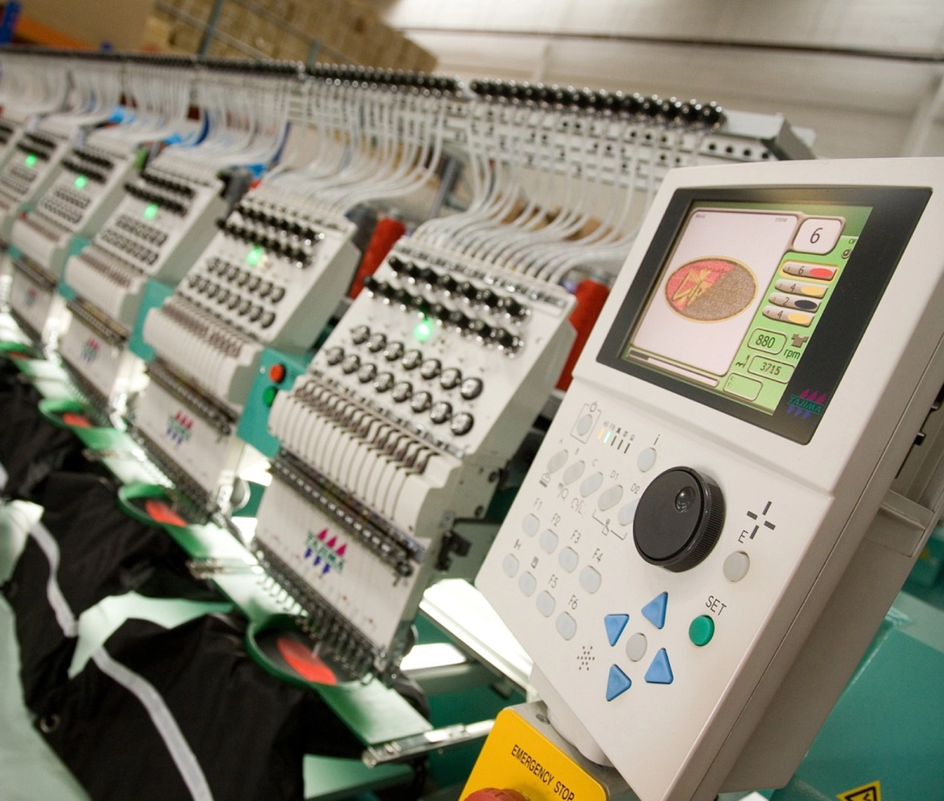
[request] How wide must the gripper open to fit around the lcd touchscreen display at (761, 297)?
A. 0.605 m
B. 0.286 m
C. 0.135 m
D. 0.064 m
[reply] C
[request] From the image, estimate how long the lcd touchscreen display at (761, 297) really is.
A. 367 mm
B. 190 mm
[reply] B
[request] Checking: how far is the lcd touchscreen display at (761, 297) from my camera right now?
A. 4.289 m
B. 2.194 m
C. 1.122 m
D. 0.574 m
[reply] D
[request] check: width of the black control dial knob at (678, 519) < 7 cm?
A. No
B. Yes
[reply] B
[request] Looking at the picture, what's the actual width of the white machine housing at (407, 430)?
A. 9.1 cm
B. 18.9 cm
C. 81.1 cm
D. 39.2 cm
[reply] B
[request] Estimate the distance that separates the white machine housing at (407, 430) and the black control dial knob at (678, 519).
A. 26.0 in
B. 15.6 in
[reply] B
